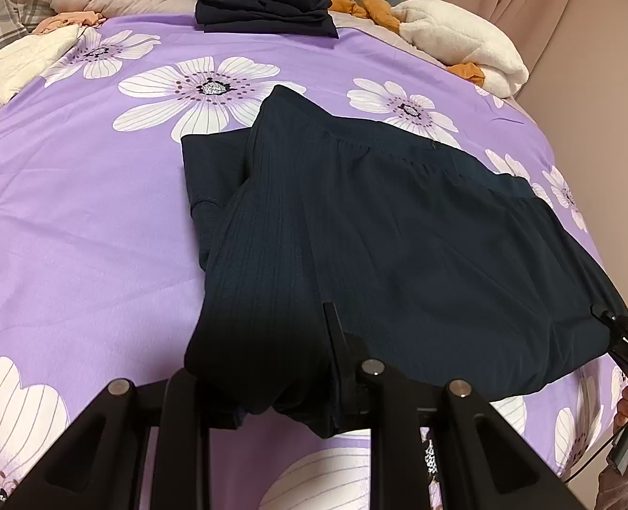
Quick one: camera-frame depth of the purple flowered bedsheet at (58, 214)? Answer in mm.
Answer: roughly 164 mm
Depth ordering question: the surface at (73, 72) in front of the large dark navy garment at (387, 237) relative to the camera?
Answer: no
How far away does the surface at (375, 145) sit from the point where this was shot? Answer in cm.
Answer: roughly 28.4 cm
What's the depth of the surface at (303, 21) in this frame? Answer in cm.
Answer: roughly 46.3 cm
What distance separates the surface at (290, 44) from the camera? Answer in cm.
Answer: roughly 48.1 cm
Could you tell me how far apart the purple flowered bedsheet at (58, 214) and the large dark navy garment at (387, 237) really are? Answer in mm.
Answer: roughly 271 mm
